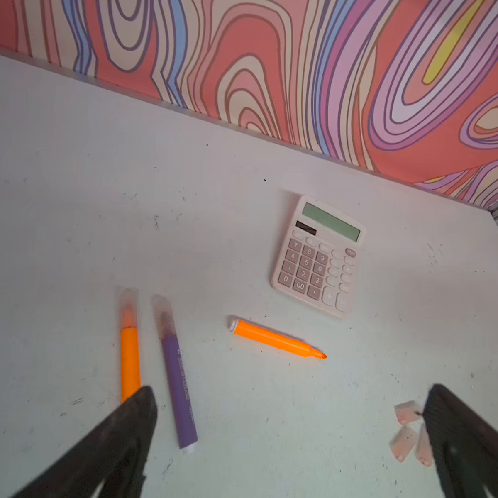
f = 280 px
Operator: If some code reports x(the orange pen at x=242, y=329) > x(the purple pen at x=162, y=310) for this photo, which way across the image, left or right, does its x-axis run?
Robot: right
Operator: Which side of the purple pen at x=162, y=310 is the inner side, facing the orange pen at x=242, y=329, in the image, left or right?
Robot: right
